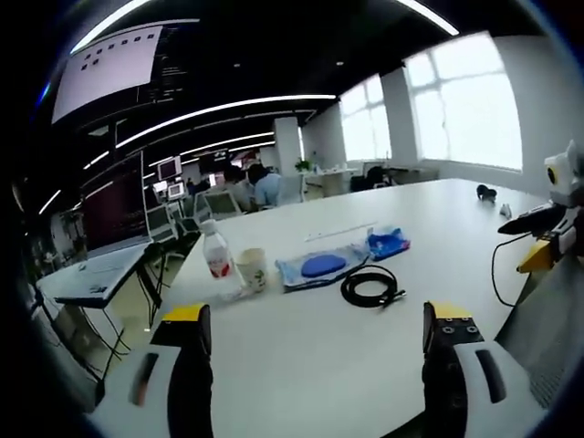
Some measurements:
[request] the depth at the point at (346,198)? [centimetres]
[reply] 118.6 cm
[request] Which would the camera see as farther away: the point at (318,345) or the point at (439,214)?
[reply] the point at (439,214)
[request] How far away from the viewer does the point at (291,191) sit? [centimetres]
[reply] 230.8 cm
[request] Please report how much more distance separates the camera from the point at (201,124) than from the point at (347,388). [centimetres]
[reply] 391.5 cm
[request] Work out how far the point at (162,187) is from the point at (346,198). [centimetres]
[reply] 380.3 cm
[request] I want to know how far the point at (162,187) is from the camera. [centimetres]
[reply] 305.3 cm
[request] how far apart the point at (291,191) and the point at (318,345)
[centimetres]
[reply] 215.2 cm
